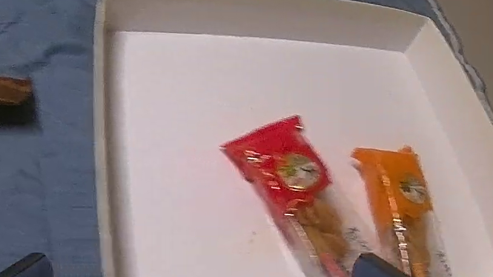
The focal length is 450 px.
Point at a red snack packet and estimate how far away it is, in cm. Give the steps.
Pixel: (272, 157)
Edge pixels: (276, 224), (333, 187)
Size in the image = sqrt((333 - 276)^2 + (224 - 187)^2) = 68 px
True size ≈ 4.5 cm
Depth = focal length * true size / size in the image = 450 * 4.5 / 68 = 29.8 cm
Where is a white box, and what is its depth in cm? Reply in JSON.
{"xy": [195, 63], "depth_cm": 36.2}
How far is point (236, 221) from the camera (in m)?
0.295
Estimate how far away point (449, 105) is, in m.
0.385
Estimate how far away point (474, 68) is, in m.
0.485
